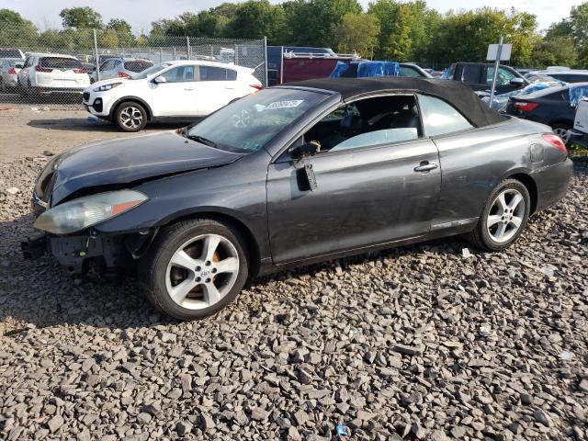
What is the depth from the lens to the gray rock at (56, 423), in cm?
257.8
